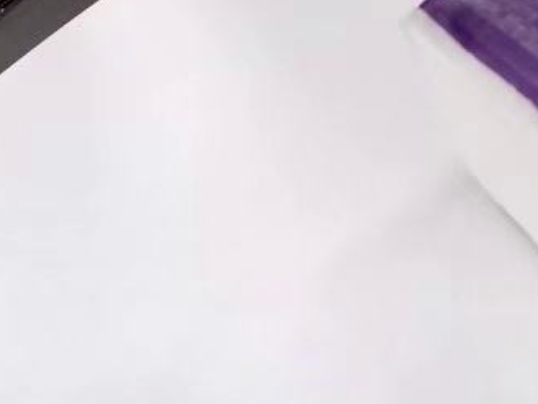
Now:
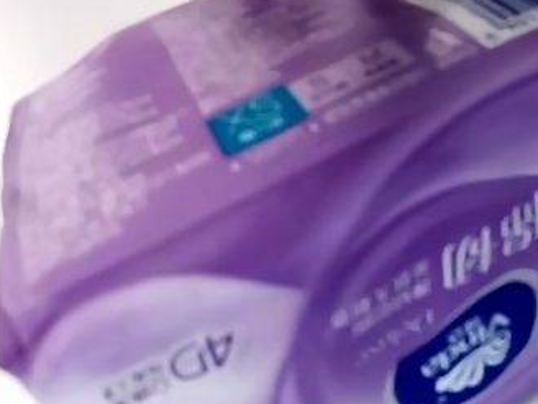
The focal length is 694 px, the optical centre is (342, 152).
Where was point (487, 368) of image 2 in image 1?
out of view
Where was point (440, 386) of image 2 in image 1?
out of view
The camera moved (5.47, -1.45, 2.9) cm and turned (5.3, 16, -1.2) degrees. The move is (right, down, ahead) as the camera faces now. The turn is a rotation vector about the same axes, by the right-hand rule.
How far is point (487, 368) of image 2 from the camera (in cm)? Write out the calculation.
Match in image 1: out of view, so can't triangulate
Estimated depth ≈ 11.3 cm
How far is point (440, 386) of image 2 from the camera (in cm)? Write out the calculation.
Match in image 1: out of view, so can't triangulate
Estimated depth ≈ 10.9 cm
